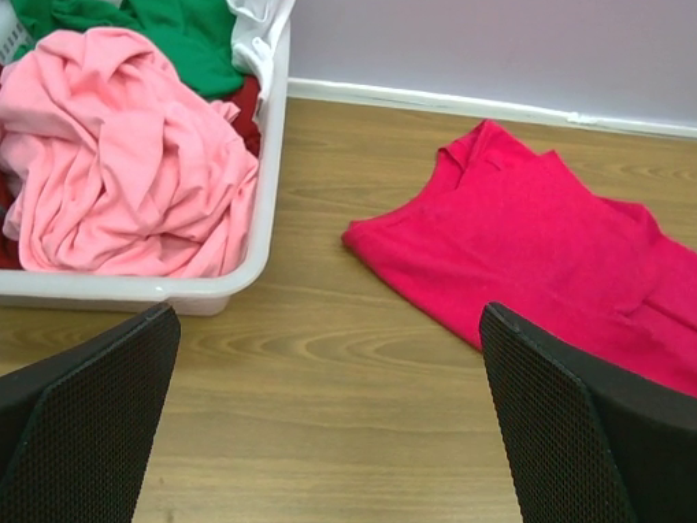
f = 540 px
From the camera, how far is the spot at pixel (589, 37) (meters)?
Roughly 0.58 meters from the viewpoint.
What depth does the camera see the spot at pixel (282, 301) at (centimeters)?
I'd estimate 46 centimeters.
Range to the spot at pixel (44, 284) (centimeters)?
I'd say 33 centimeters.
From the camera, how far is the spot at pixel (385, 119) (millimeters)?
Roughly 612 millimeters.
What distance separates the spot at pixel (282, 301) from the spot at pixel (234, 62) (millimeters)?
About 225 millimeters.
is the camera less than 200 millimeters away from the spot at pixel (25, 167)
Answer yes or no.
No
